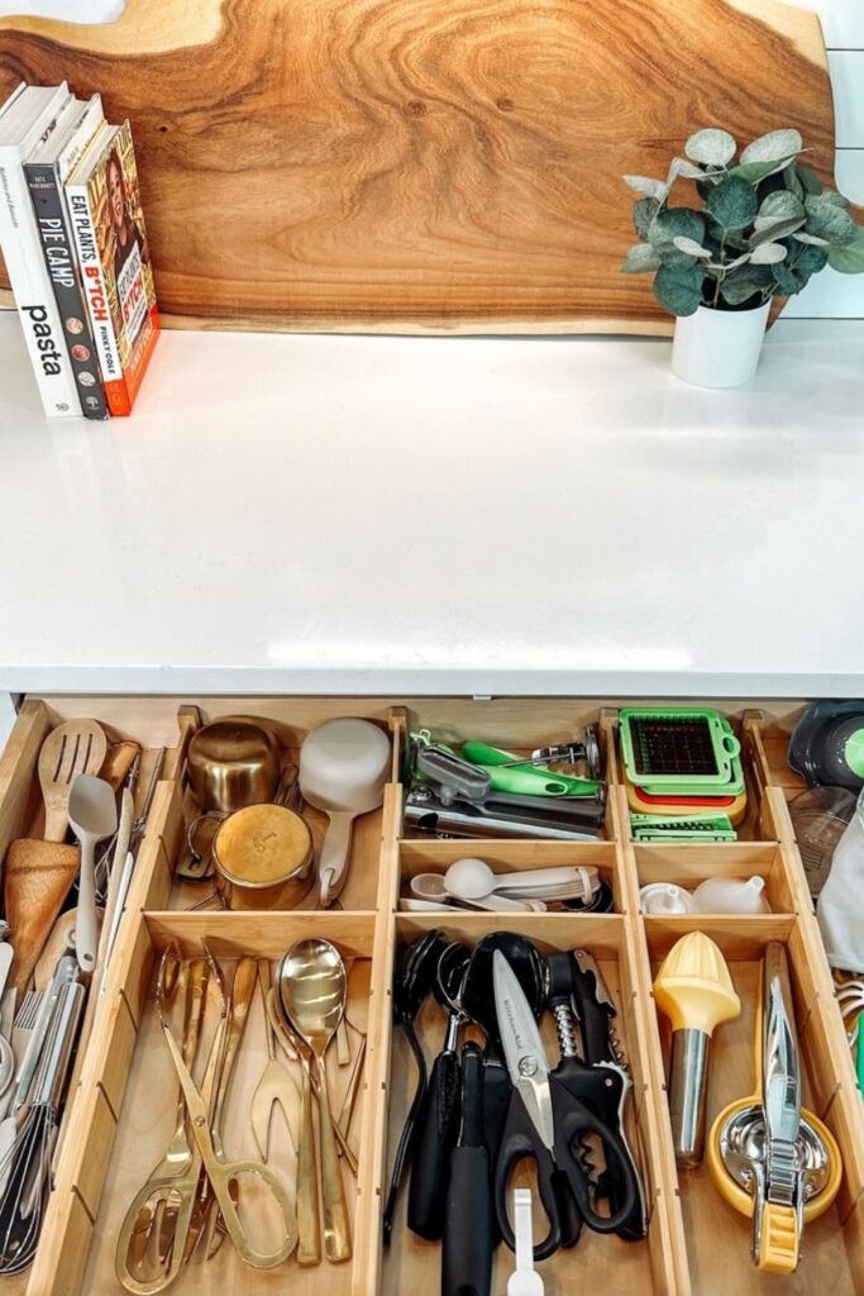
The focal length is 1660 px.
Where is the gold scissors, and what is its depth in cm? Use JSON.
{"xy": [224, 1167], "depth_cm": 100.7}
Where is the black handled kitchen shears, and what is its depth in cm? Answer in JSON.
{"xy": [550, 1133], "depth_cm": 102.2}
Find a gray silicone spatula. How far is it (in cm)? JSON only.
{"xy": [90, 833], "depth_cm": 117.0}
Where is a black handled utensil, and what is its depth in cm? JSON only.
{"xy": [406, 1014], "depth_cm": 110.0}
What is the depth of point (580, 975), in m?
1.115
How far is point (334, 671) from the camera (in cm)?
106.8
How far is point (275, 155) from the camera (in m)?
1.341
